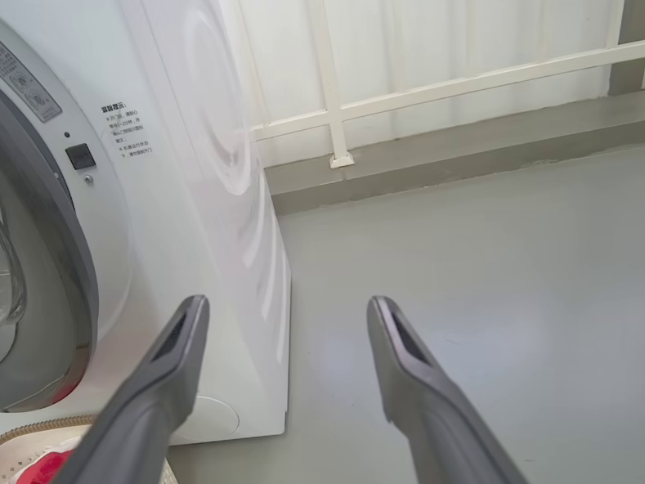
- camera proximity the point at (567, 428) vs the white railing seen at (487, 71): point at (567, 428)
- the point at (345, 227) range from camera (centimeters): 117
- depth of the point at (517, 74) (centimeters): 131
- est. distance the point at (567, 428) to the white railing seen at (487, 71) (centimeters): 112
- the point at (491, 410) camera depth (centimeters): 60
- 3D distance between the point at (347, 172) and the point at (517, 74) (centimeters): 58
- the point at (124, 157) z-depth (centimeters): 36
